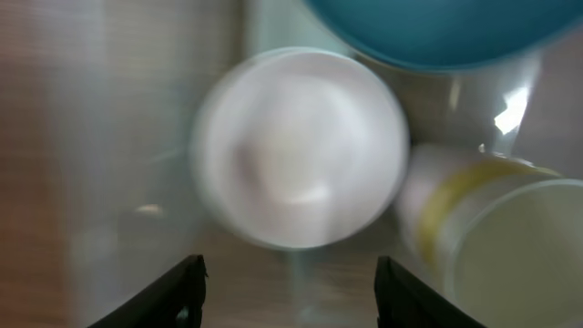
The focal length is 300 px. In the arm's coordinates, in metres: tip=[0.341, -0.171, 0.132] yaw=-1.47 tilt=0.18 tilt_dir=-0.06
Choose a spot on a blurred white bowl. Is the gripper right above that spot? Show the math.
Blurred white bowl: pixel (301, 147)
Spot straight below the gripper: (286, 166)
Offset right in the image: about 0.010 m
Offset up in the image: about 0.014 m
Image right, in the arm's axes = (cos(yaw), sin(yaw)) = (cos(-1.47), sin(-1.47)) = (0.101, -0.995)
Image up, in the arm's axes = (-sin(yaw), cos(yaw)) = (0.995, 0.101)
Move = offset right * image right + offset up * image up = 0.010 * (0.101, -0.995) + 0.014 * (0.995, 0.101) = (0.015, -0.009) m
Goal = tip + move = (0.341, -0.171) + (0.015, -0.009) = (0.356, -0.180) m
Distance to move = sqrt(0.015^2 + (-0.009)^2) = 0.017 m
Lined up (within 0.02 m)? 0.017 < 0.02, so yes
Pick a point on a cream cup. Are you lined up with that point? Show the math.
Cream cup: pixel (510, 238)
Spot straight below the gripper: (286, 166)
Offset right in the image: about 0.089 m
Offset up in the image: about -0.001 m
Image right, in the arm's axes = (cos(yaw), sin(yaw)) = (cos(-1.47), sin(-1.47)) = (0.101, -0.995)
Image up, in the arm's axes = (-sin(yaw), cos(yaw)) = (0.995, 0.101)
Move = offset right * image right + offset up * image up = 0.089 * (0.101, -0.995) + (-0.001) * (0.995, 0.101) = (0.008, -0.089) m
Goal = tip + move = (0.341, -0.171) + (0.008, -0.089) = (0.349, -0.260) m
Distance to move = sqrt(0.008^2 + (-0.089)^2) = 0.089 m
Lined up (within 0.02 m)? 0.089 >= 0.02, so no
